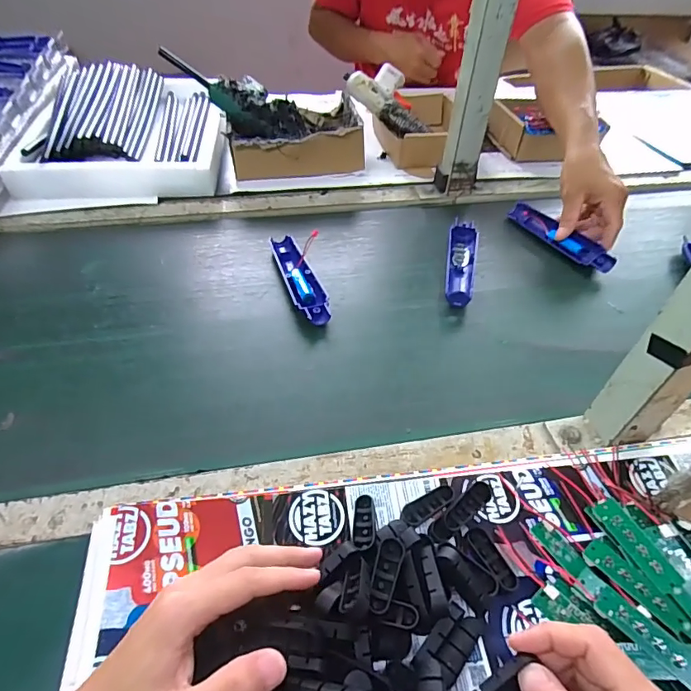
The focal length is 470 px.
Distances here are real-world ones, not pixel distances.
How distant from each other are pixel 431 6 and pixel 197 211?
70.1cm

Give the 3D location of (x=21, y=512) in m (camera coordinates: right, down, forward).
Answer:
(-0.256, 0.132, 0.370)

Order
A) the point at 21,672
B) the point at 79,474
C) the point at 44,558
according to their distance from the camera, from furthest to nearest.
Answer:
1. the point at 79,474
2. the point at 44,558
3. the point at 21,672

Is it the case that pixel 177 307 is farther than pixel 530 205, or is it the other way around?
pixel 530 205

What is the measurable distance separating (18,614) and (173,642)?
0.150m

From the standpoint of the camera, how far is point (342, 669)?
28.0 cm

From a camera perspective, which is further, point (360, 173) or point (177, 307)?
point (360, 173)

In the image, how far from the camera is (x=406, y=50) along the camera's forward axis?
0.936 m

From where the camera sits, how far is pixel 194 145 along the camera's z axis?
73.7cm

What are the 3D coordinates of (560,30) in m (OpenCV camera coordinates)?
(0.335, -0.489, 0.728)

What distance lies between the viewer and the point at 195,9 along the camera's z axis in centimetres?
104.4

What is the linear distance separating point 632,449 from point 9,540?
52.3 cm

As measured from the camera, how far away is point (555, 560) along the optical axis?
0.346 m

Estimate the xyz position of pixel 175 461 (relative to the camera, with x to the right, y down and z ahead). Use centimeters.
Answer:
(-17.4, 11.9, 48.0)

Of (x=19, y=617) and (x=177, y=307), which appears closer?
(x=19, y=617)

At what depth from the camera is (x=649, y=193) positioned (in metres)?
0.781

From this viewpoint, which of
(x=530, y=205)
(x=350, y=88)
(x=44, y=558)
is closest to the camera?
(x=44, y=558)

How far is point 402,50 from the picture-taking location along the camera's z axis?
935 millimetres

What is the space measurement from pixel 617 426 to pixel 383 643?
27.1 cm

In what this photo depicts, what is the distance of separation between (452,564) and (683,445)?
252mm

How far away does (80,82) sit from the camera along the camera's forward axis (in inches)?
32.38

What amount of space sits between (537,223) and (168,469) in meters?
0.590

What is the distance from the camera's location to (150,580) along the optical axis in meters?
0.331
